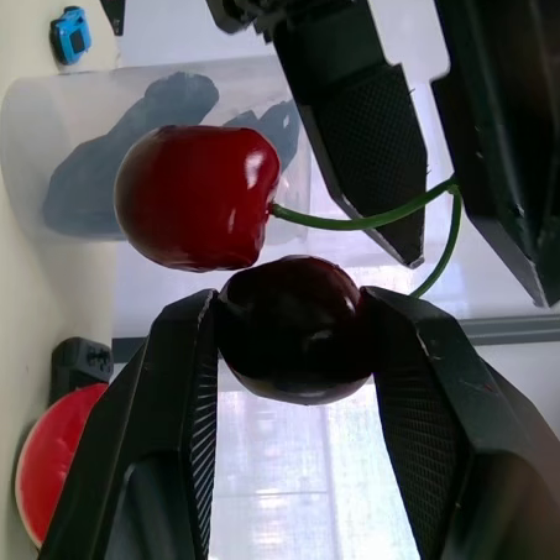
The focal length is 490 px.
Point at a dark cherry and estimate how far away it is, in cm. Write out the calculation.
Position in the image: (292, 330)
Endpoints: (282, 258), (307, 404)
Size in the image = √((307 − 282)² + (404 − 258)²) = 148 px
Real size ≈ 2.9 cm
Distance from the camera = focal length × real size ÷ size in the image = 490 × 2.9 ÷ 148 = 9.6 cm
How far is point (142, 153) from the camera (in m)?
0.10
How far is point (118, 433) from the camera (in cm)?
6.1
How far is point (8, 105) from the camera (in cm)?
39.6
